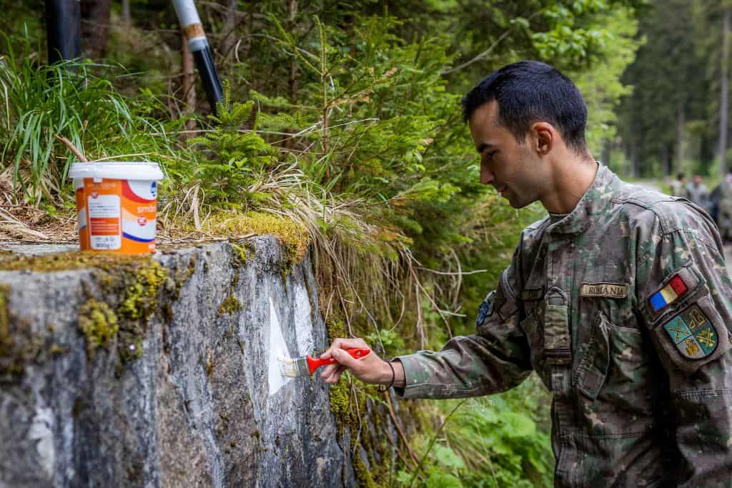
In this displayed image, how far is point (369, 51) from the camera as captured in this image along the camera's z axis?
9.27 feet

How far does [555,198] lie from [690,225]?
50 centimetres

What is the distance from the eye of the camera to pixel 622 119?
49.2 metres

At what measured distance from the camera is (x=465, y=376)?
2439mm

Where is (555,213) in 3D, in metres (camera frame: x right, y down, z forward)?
(0.79, -0.12, 2.27)

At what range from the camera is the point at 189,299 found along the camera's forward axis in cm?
158

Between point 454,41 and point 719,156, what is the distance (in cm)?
4049

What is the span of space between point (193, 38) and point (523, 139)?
217cm

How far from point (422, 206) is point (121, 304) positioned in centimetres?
218

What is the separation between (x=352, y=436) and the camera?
8.96 feet

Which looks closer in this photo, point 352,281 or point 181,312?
point 181,312

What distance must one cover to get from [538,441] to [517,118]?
2.86 metres

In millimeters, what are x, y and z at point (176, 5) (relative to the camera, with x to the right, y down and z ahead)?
(-1161, -1461, 3342)

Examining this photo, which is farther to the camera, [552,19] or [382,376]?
[552,19]

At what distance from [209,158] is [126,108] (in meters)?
0.56

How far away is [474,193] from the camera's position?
11.5 ft

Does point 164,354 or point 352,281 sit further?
point 352,281

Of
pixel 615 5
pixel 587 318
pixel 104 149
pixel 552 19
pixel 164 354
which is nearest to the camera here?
pixel 164 354

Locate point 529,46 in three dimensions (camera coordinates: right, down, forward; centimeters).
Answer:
(158, -190, 527)

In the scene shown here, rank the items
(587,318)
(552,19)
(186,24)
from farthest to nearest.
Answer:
1. (552,19)
2. (186,24)
3. (587,318)

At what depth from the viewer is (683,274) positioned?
184cm

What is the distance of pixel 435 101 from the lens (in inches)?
140

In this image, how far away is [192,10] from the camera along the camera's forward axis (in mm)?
3336
